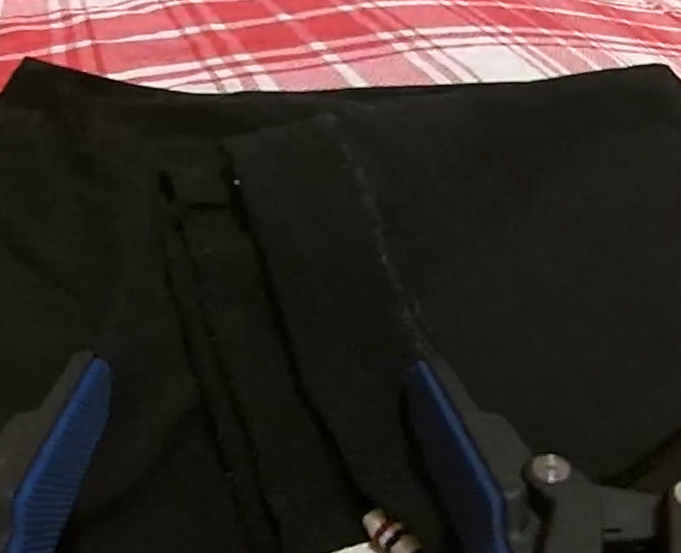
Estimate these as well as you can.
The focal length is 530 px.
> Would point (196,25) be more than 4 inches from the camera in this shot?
yes
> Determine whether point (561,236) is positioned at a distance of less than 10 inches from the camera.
yes
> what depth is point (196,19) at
9.4 inches
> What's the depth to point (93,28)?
8.7 inches
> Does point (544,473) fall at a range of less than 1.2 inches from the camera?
no
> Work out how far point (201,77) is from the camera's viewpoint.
7.9 inches
